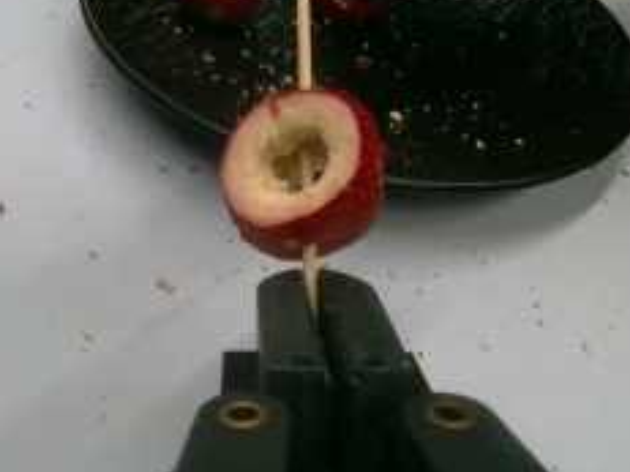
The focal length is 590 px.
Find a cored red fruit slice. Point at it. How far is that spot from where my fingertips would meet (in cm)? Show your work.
Where the fingertips would meet: pixel (299, 326), depth ≈ 11.4 cm
Cored red fruit slice: pixel (315, 121), depth ≈ 8.9 cm
Ahead = object depth - fingertip depth = 8.9 - 11.4 = -2.5 cm
Right of the fingertips ≈ 0.0 cm
Down from the fingertips ≈ -3.2 cm
Straight-line distance = √(ahead² + right² + down²) = √((-2.5)² + 0.0² + (-3.2)²) = 4.1 cm
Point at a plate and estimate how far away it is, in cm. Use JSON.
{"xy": [492, 69], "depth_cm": 22.6}
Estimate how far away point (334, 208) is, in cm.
8.6
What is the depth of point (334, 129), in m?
0.087
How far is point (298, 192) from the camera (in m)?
0.095
